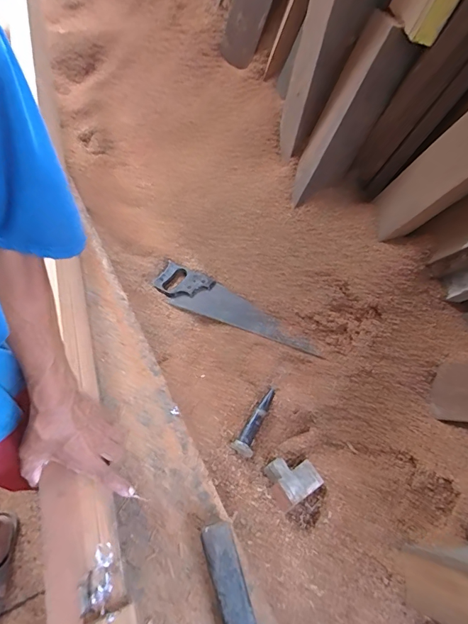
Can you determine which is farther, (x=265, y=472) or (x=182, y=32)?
(x=182, y=32)

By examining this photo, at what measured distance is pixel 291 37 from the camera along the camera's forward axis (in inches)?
35.33

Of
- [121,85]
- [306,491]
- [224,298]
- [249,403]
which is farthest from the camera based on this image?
[121,85]

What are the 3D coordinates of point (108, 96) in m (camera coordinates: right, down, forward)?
(-0.437, -0.755, 1.391)

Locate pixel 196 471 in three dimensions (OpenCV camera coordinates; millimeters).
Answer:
(-56, 240, 598)

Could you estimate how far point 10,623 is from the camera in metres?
0.941

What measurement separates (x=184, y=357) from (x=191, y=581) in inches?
18.18

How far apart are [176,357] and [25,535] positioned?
657 millimetres

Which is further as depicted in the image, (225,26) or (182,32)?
(182,32)

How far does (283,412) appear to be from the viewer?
86.5 centimetres

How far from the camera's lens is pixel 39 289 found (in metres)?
0.433

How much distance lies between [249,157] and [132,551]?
2.937 ft

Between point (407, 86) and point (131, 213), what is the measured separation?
2.332ft

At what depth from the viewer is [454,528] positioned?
66.9 cm

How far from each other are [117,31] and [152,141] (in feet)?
1.811

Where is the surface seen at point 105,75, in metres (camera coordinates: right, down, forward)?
(-0.459, -0.844, 1.420)

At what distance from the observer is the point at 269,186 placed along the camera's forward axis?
0.989 metres

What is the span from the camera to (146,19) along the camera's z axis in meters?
1.351

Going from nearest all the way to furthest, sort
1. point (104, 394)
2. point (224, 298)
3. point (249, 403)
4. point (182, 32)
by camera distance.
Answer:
1. point (104, 394)
2. point (249, 403)
3. point (224, 298)
4. point (182, 32)

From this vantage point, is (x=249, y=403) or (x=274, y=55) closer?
(x=249, y=403)

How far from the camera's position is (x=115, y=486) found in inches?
20.17

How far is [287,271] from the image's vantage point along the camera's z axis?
3.068 ft

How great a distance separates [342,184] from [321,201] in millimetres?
58
